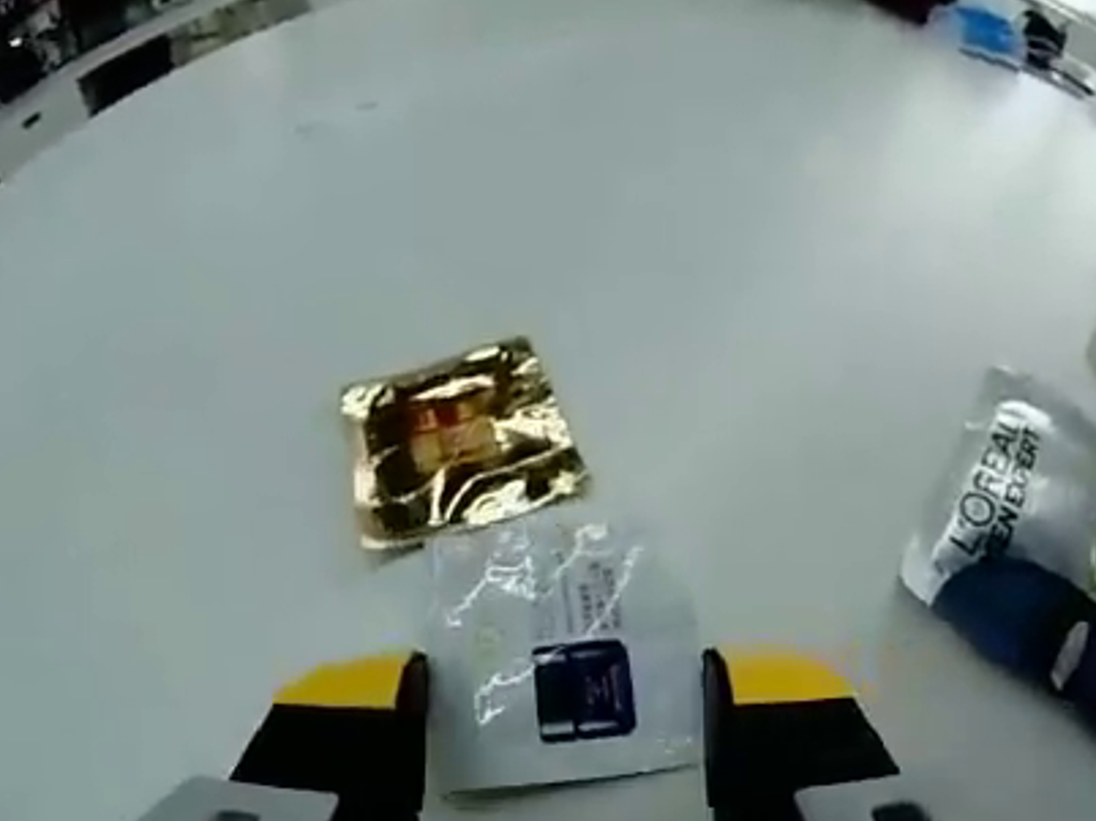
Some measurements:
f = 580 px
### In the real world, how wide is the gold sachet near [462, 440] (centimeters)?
About 6.3 cm.

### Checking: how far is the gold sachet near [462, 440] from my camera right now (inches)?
Estimated at 6.5 in.

